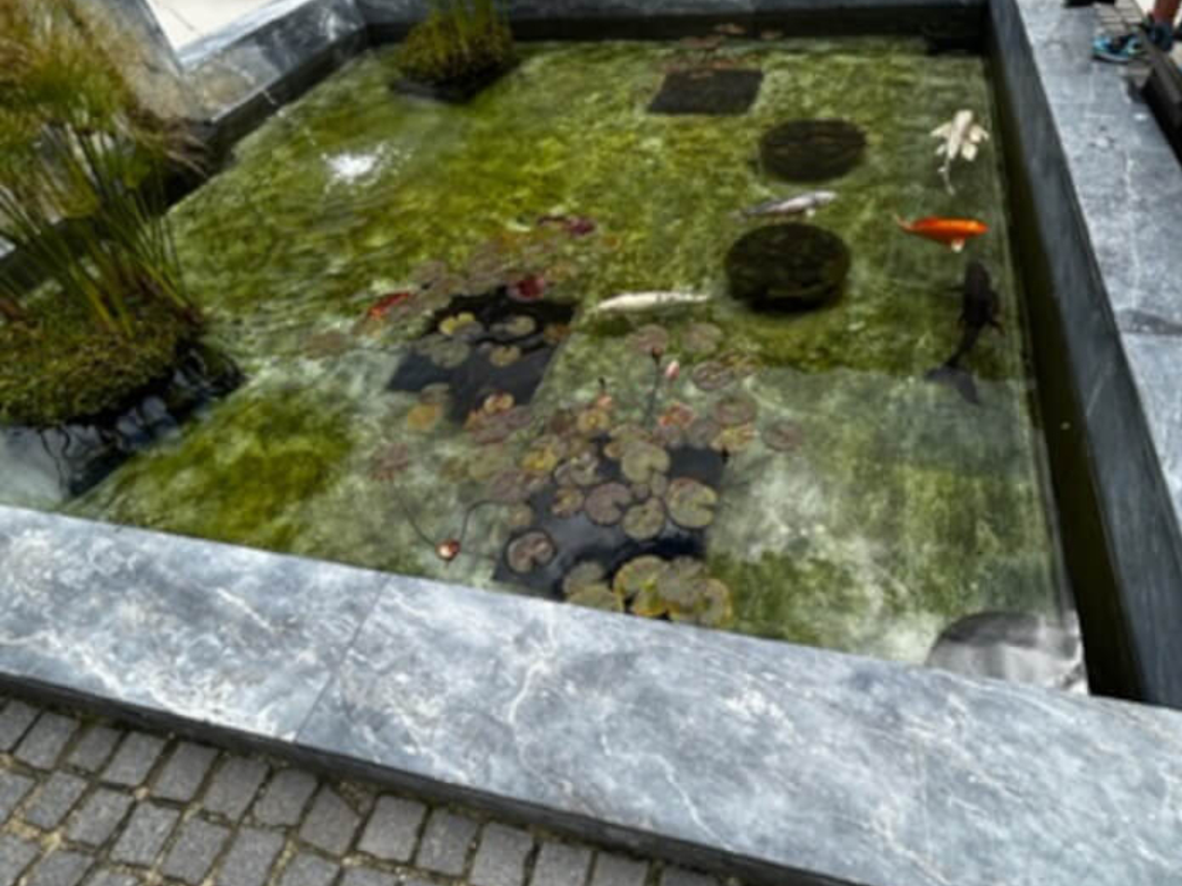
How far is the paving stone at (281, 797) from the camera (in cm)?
162.7
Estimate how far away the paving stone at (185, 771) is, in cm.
169.7
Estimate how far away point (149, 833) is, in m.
1.613
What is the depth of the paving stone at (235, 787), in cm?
166.0
